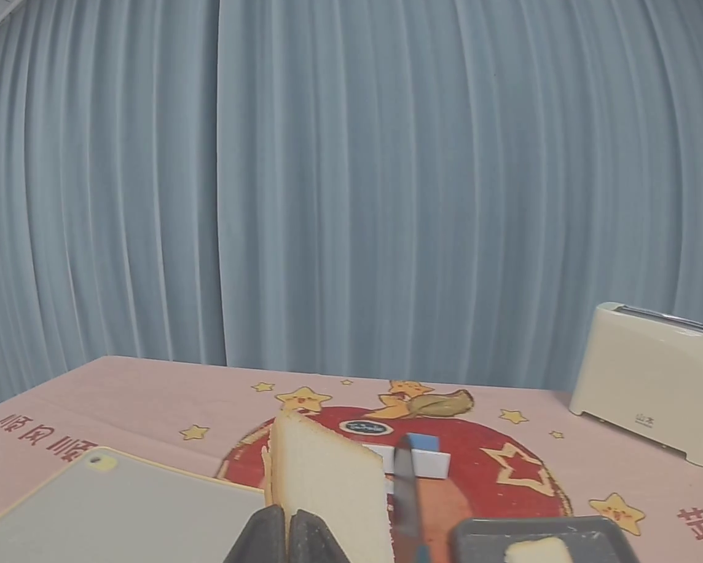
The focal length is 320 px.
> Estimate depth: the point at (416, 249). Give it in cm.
98.9 cm
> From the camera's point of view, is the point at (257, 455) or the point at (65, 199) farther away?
The point at (65, 199)
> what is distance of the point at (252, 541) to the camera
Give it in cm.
5.8 cm
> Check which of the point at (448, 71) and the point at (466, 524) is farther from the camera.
The point at (448, 71)
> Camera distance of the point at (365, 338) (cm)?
104.2 cm
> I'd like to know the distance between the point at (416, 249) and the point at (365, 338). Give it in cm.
32.4 cm
